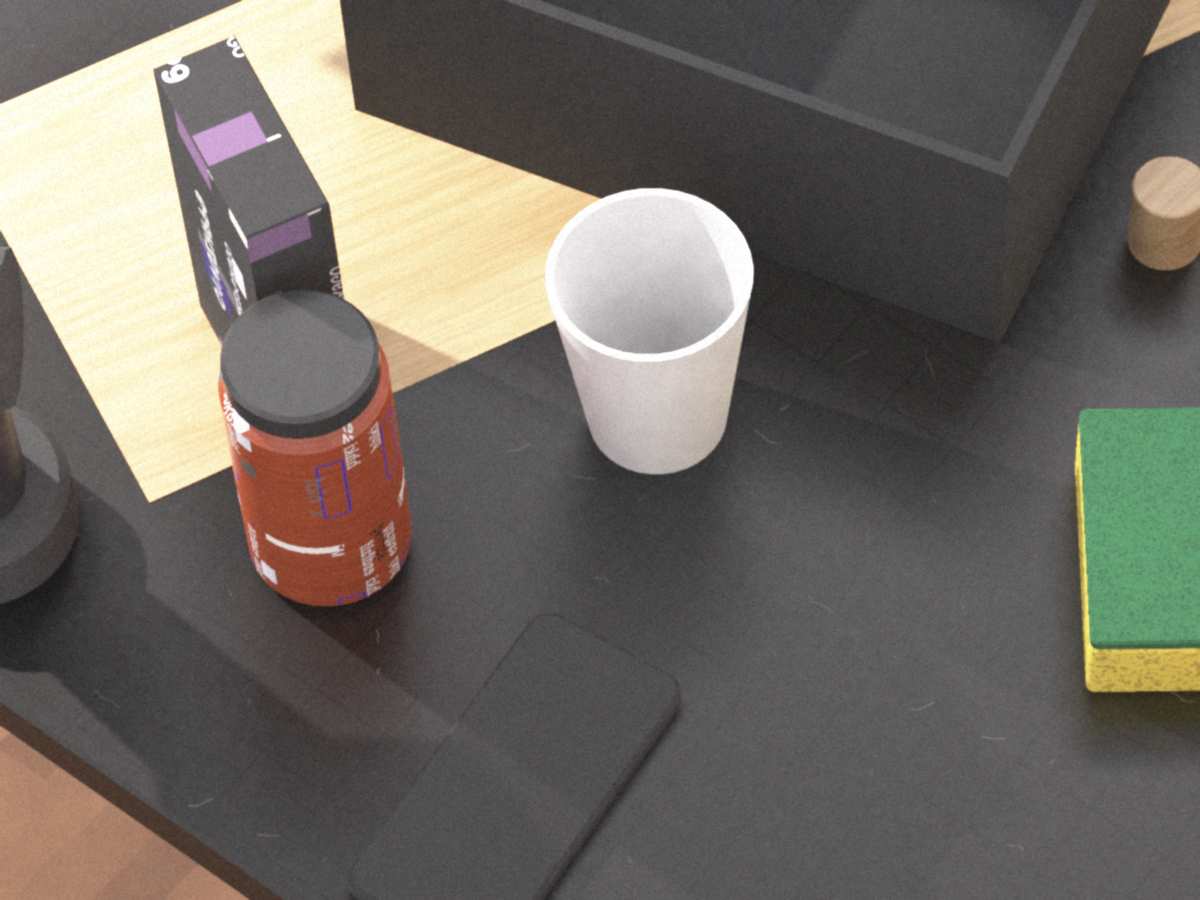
Distance (the box at 242,187, the jar at 315,447): 0.10 meters
viewer distance to the jar at 315,447: 1.88 meters
Euclidean distance the cylinder at 1165,213 to pixel 967,39: 0.15 meters
camera range to the box at 242,187: 1.89 meters
pixel 967,39 depth from viewpoint: 2.12 meters
sensor-to-cup at 652,304 distance: 2.02 meters
